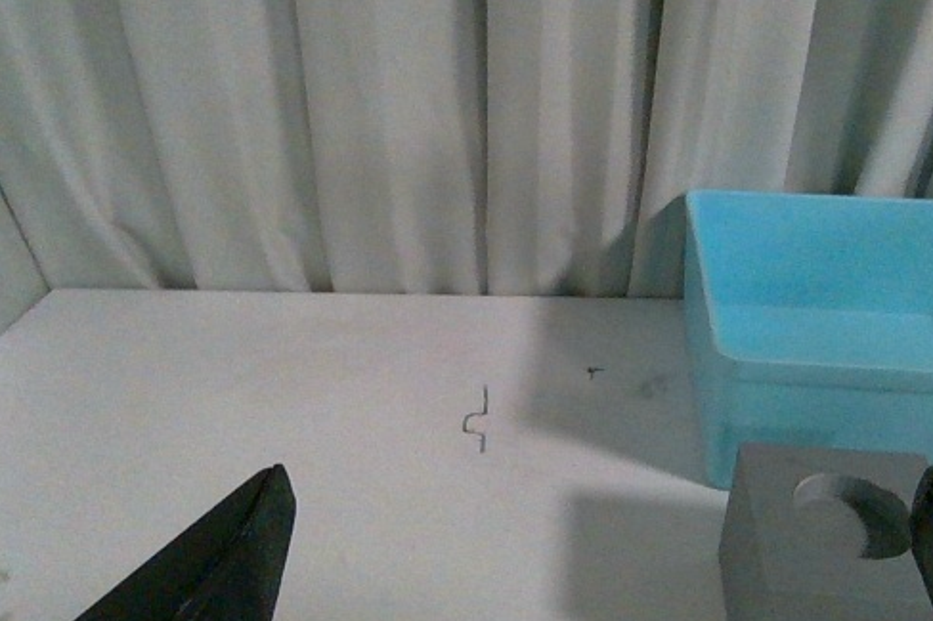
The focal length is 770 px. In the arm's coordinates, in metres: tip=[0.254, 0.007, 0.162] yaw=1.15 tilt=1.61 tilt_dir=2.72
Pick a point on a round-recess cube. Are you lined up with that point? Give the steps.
Round-recess cube: pixel (838, 608)
Where the gripper would land, going straight down: below the image
Error right in the image ≈ 0.125 m
Error up in the image ≈ 0.135 m
Image right, in the arm's axes = (cos(yaw), sin(yaw)) = (cos(1.15), sin(1.15)) = (0.408, 0.913)
Image up, in the arm's axes = (-sin(yaw), cos(yaw)) = (-0.913, 0.408)
Move = error right × image right + error up × image up = 0.125 × (0.408, 0.913) + 0.135 × (-0.913, 0.408) = (-0.072, 0.169) m
New position = tip + move = (0.254, 0.007) + (-0.072, 0.169) = (0.182, 0.176) m
Length of the move = √((-0.072)² + 0.169²) = 0.184 m
Lined up (within 0.02 m)? 0.184 ≥ 0.02, so no
